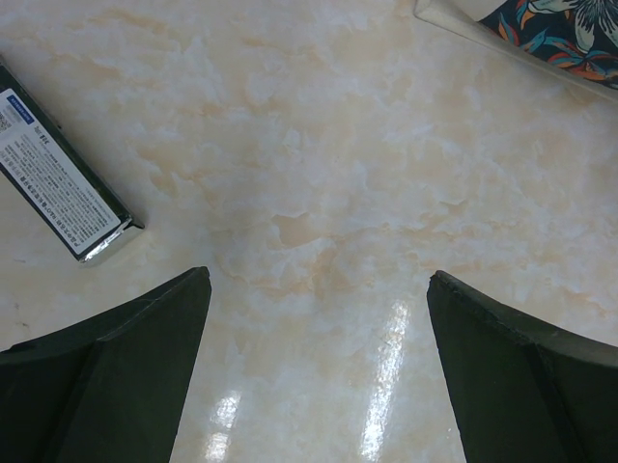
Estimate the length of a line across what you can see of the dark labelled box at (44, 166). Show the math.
True span ≈ 4.5 cm
Endpoints: (18, 190), (70, 145)
Span in pixels = √((70 − 18)² + (190 − 145)²) = 69 px
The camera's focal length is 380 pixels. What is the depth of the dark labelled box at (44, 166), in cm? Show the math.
Distance = focal length × true span ÷ span in pixels = 380 × 4.5 ÷ 69 = 24.8 cm
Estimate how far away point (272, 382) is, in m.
0.305
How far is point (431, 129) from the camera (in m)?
0.346
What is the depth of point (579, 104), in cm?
37.3
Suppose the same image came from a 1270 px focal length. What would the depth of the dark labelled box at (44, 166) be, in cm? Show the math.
Distance = focal length × true span ÷ span in pixels = 1270 × 4.5 ÷ 69 = 82.8 cm
